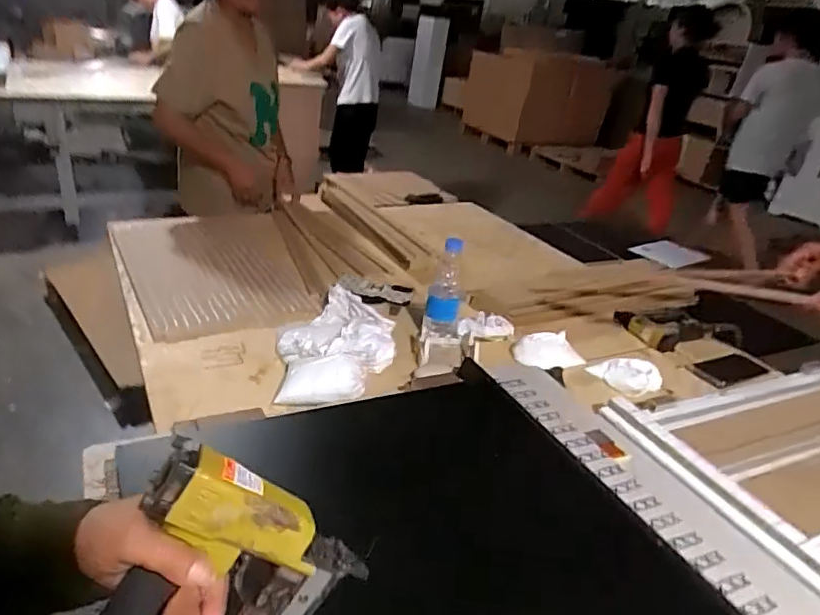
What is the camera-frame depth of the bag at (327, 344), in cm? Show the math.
Opposite edges: (337, 284), (337, 403)
Physical size across the line of sight: about 22.1 cm
Apparent size = 403 - 284 = 119 px
Focal length: about 560 px
Depth = focal length * physical size / apparent size = 560 * 22.1 / 119 = 104.0 cm
